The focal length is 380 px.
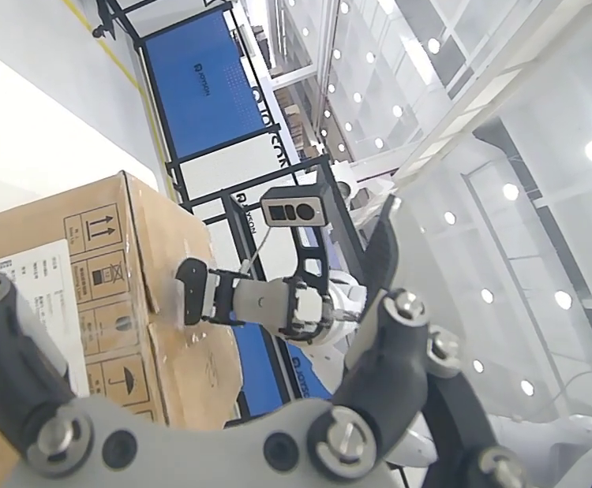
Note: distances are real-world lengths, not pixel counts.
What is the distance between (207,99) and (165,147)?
65.5 cm

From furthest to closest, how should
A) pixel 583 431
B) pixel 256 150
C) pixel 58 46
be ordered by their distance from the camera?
pixel 256 150 > pixel 58 46 > pixel 583 431

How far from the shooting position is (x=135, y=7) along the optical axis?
3006mm

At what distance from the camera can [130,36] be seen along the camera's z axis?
353.1cm

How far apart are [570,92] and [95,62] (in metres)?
4.760

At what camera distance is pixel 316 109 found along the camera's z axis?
20.266 feet

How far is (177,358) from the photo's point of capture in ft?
1.021

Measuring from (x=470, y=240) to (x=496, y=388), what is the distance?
6.526ft

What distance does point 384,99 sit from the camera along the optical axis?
584.2 centimetres

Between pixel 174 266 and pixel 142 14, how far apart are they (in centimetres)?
405.2

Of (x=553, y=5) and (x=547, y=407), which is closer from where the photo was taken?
(x=553, y=5)

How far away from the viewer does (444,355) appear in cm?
9.5

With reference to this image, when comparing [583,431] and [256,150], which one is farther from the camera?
[256,150]

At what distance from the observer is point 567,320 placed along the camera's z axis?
5.073 metres

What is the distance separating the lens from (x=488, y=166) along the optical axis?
548.5cm

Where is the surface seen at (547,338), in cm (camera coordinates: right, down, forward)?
(298.1, 110.9, 538.6)

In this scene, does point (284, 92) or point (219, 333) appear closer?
point (219, 333)

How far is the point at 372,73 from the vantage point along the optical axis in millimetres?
5748

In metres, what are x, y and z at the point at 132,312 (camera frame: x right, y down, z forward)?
(-0.118, 0.052, 0.268)

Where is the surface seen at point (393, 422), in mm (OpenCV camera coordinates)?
(16, 30, 75)

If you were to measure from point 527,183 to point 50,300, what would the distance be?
5.714 m

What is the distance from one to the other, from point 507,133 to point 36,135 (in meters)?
5.688

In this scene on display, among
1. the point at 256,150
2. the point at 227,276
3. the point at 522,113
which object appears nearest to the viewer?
the point at 227,276
